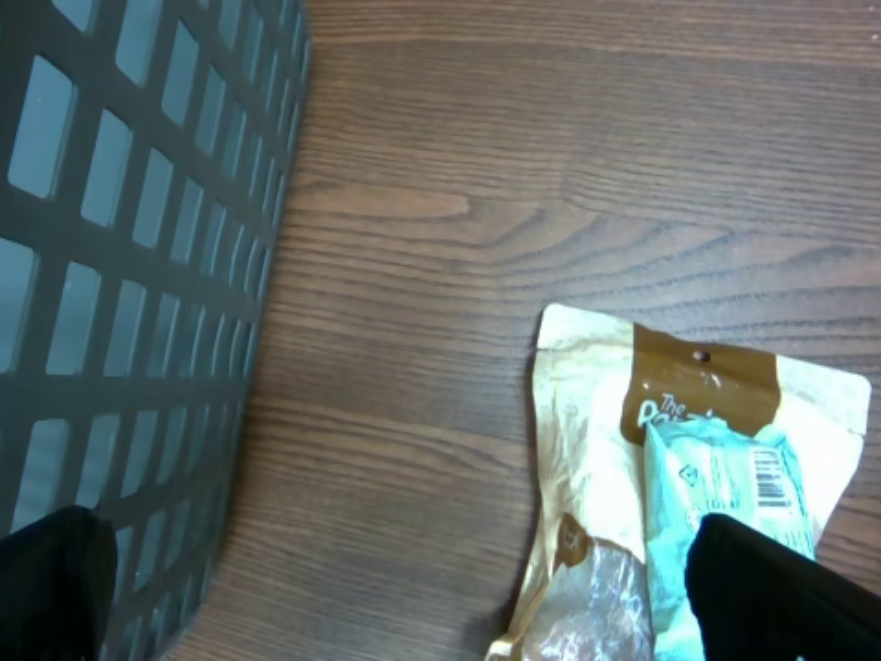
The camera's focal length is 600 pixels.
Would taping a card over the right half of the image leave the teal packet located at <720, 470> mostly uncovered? No
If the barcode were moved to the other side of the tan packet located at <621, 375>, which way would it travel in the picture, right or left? Left
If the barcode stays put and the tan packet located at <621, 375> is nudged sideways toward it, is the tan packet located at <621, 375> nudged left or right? Right
